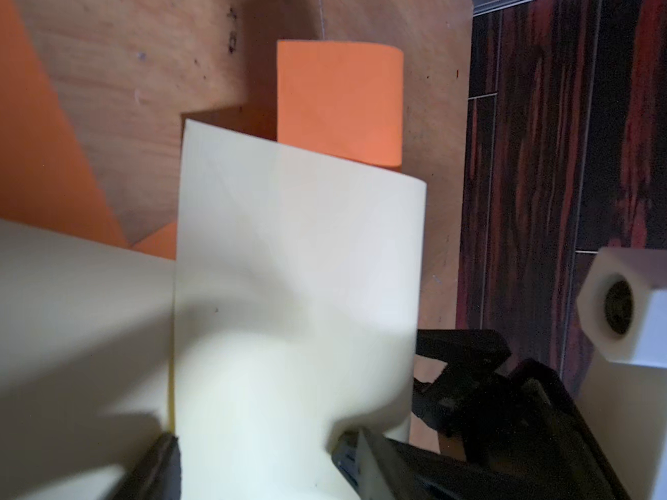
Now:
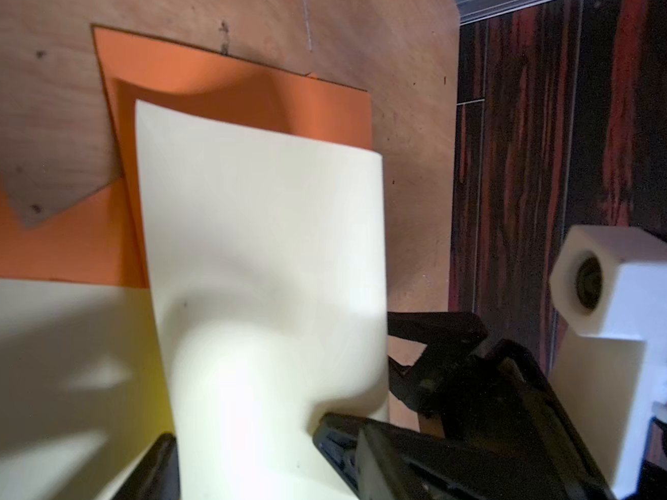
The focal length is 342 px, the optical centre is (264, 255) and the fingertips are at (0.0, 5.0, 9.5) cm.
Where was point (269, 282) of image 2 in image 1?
[298, 298]
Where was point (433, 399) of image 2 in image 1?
[453, 418]
